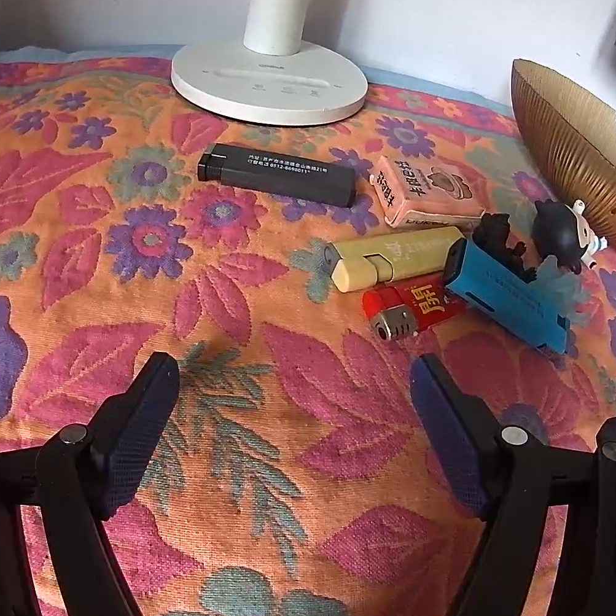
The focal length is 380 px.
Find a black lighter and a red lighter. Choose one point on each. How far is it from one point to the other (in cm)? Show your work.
Black lighter: at (277, 175), depth ≈ 18.6 cm
Red lighter: at (408, 311), depth ≈ 14.5 cm
Difference in the image plane ≈ 8.3 cm
Depth difference = 18.6 - 14.5 = 4.1 cm
Straight-line distance = √(difference in the image plane² + depth difference²) = √(8.3² + 4.1²) = 9.3 cm
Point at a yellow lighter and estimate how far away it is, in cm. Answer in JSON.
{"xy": [393, 256], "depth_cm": 16.1}
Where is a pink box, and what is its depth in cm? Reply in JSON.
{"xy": [423, 191], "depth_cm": 18.5}
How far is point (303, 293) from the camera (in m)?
0.155
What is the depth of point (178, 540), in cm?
8.7
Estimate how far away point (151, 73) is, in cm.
25.6
